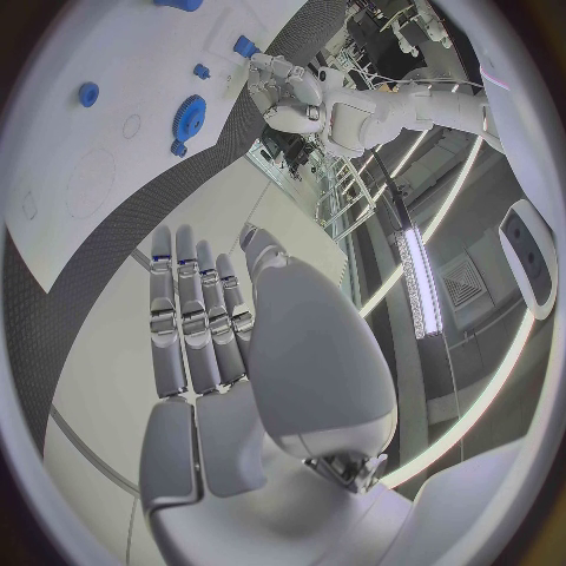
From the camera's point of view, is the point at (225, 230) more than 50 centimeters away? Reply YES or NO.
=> YES.
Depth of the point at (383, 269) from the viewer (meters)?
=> 1.914 meters.
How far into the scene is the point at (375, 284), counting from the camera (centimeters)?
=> 194.7 centimeters.
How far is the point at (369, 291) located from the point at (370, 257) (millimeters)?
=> 459 millimeters.
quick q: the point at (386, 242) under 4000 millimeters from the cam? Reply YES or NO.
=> YES.
